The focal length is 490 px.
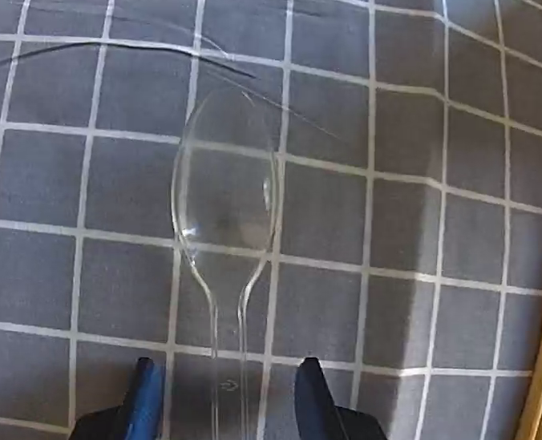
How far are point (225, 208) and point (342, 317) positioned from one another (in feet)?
0.143

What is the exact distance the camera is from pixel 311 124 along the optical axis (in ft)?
0.444

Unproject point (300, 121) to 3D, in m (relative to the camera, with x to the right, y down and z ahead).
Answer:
(0.008, -0.027, 0.135)

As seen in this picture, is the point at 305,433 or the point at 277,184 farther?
the point at 277,184

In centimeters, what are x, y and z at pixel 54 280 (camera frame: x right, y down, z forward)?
(-5.6, 1.5, 11.9)

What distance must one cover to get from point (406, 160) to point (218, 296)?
0.218ft

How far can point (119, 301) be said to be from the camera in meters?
0.122

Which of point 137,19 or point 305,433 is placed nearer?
point 305,433

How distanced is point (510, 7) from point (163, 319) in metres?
0.160

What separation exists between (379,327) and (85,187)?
3.49 inches

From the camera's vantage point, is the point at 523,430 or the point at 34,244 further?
the point at 523,430

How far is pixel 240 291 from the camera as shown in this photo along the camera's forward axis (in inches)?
5.04

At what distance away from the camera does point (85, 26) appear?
0.411 ft

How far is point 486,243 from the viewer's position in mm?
144

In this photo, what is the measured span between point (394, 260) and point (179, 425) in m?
0.075

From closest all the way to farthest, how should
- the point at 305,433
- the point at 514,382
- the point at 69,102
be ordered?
the point at 305,433, the point at 69,102, the point at 514,382

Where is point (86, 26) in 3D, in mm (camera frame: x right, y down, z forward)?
(-51, -56, 125)

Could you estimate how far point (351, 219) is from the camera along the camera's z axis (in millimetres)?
135

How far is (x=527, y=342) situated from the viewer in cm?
14.5

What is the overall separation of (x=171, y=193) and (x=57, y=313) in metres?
0.044

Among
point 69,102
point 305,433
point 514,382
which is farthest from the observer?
point 514,382

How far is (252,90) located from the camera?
133 mm

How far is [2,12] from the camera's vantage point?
0.121 metres
